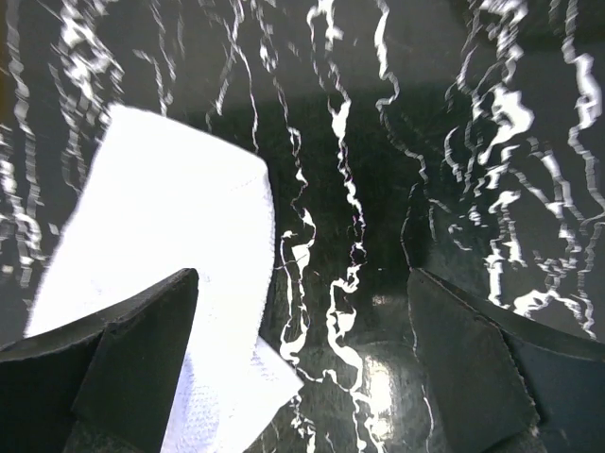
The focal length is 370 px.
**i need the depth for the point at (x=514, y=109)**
Around 27.1 cm.

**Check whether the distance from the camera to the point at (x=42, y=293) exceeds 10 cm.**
Yes.

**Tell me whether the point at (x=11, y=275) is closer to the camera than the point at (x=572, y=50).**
No.

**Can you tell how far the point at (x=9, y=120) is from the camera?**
Around 33.0 cm.

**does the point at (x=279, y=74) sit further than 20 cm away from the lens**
Yes.

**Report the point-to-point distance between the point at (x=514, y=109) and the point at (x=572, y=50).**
Around 5.7 cm.

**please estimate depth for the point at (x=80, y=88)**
Around 32.0 cm.

